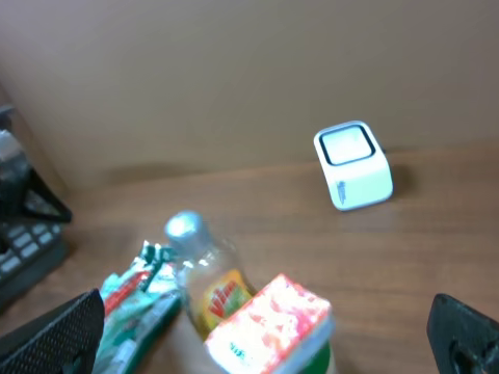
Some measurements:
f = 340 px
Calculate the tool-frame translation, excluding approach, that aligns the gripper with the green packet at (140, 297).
Move 15.3 cm to the left and 22.0 cm down.

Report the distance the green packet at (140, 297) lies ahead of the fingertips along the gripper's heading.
About 24.1 cm.

